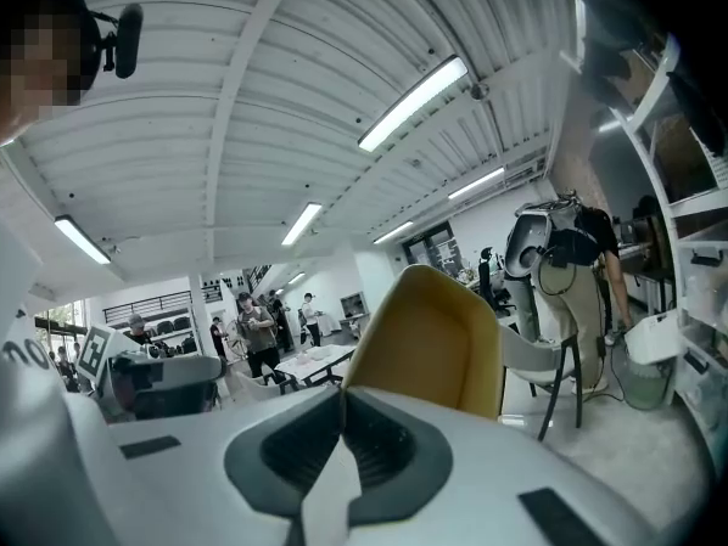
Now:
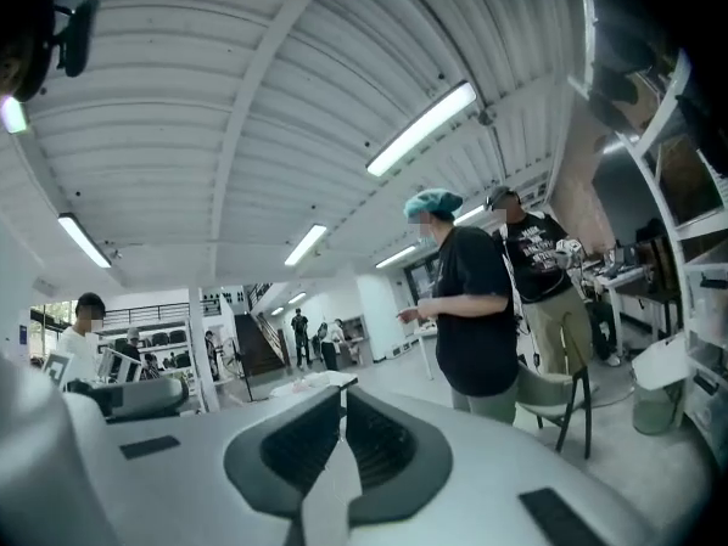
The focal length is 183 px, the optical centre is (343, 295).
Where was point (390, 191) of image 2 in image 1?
[384, 166]
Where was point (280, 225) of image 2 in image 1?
[275, 206]
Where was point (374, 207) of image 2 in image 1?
[369, 183]
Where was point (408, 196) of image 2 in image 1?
[403, 171]
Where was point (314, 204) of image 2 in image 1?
[308, 183]
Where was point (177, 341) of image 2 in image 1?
[181, 327]
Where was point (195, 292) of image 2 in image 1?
[195, 280]
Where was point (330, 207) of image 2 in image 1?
[324, 185]
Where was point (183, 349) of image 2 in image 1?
[188, 335]
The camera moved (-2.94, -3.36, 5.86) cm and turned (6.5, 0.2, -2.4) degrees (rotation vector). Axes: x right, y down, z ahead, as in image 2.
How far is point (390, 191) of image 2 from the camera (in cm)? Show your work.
In image 1: (384, 166)
Lens distortion: too large to triangulate
Estimated depth ≈ 251.1 cm
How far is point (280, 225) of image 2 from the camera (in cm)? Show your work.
In image 1: (275, 206)
Lens distortion: too large to triangulate
Estimated depth ≈ 285.9 cm
